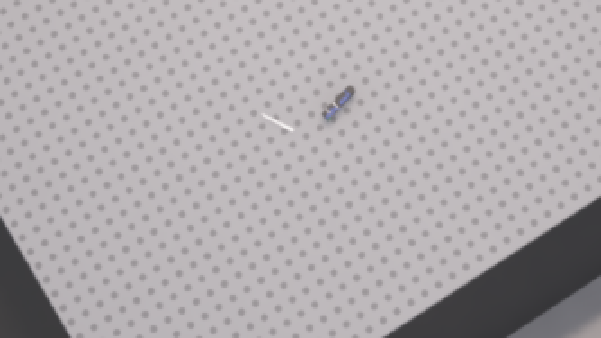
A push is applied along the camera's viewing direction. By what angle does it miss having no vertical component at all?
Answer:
85 degrees
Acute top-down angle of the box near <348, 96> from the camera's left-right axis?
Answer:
47 degrees
